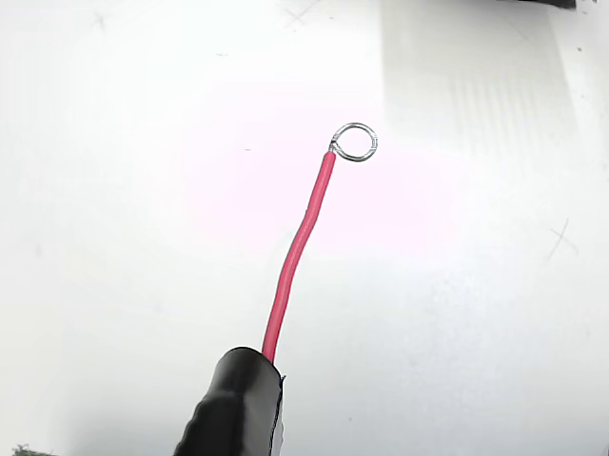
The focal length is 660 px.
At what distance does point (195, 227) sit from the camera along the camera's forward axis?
264 millimetres

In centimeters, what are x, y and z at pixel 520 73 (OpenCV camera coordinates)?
(9.6, -7.6, 29.5)

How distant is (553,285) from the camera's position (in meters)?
0.25

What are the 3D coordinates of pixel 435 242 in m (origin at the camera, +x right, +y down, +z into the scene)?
(0.045, 0.005, 0.258)

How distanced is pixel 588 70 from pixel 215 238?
19.9 cm

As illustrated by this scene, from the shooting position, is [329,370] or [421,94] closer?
[329,370]

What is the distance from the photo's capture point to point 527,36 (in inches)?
12.03

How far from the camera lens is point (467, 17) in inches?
12.24

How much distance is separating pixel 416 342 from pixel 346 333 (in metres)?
0.03

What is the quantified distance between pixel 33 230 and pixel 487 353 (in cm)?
19.8

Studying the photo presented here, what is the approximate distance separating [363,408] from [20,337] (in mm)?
143

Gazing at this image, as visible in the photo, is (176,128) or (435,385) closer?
(435,385)

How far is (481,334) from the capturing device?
0.24 m

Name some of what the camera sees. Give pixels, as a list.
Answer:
- silver ring terminal [354,142]
- black taped sleeve [237,408]
- red wire [296,257]

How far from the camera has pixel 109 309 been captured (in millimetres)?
249

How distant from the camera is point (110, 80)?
0.30 m

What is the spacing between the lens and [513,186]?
10.56 inches
